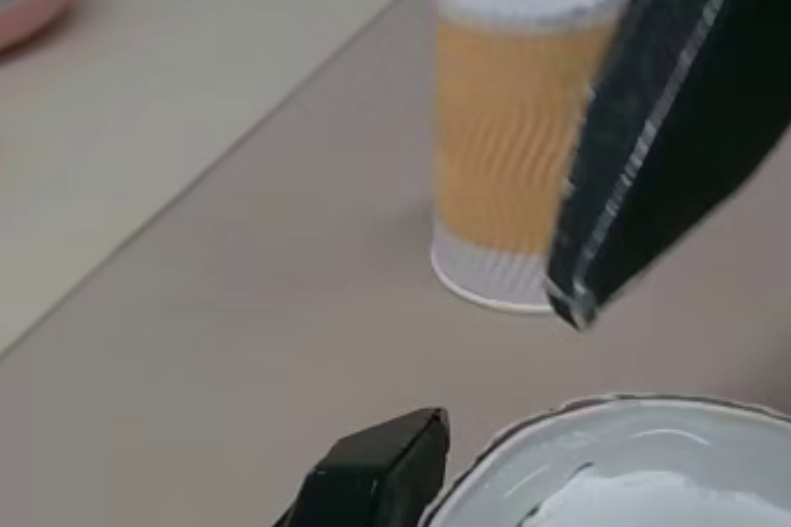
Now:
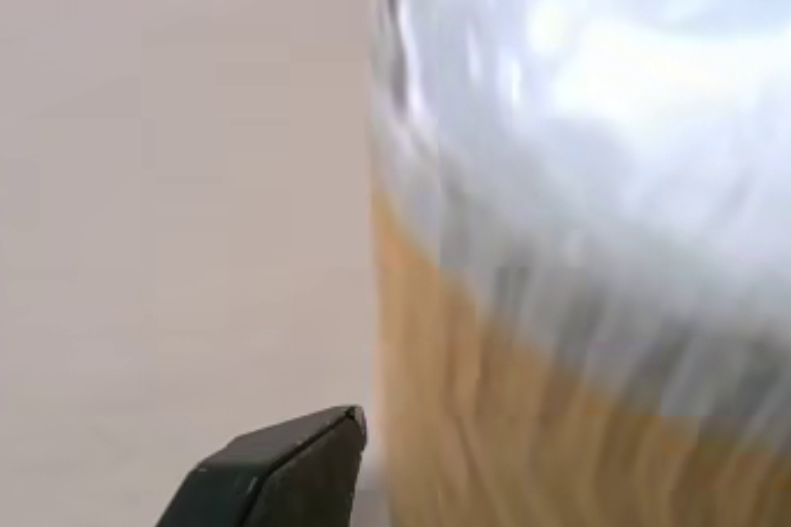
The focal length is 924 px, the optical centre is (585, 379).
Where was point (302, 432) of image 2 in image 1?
on the gripper
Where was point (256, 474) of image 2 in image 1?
on the gripper
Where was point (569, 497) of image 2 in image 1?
moved
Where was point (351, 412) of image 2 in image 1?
on the gripper
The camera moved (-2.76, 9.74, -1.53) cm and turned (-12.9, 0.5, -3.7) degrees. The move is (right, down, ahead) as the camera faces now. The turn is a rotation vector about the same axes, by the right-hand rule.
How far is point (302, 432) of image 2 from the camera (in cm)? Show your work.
Match in image 1: it moves with the camera, so can't triangulate
Depth by eye: about 8.4 cm
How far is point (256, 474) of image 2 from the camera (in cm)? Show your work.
Match in image 1: it moves with the camera, so can't triangulate
Depth by eye: about 7.3 cm
